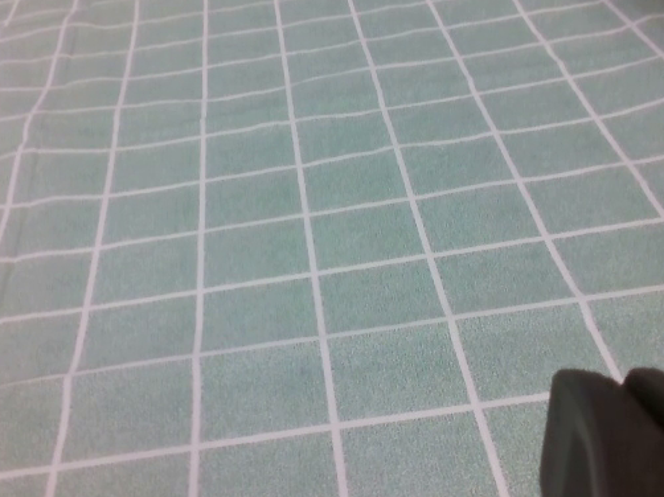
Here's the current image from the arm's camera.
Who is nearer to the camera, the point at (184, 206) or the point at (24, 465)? the point at (24, 465)
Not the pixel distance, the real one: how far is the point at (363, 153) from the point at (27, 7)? roughly 31.9 centimeters
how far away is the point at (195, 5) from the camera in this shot roughly 52.9 centimeters
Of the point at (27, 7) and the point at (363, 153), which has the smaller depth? the point at (363, 153)
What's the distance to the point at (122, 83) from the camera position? roughly 46.2 centimeters
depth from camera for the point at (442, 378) roughly 27.7 centimeters
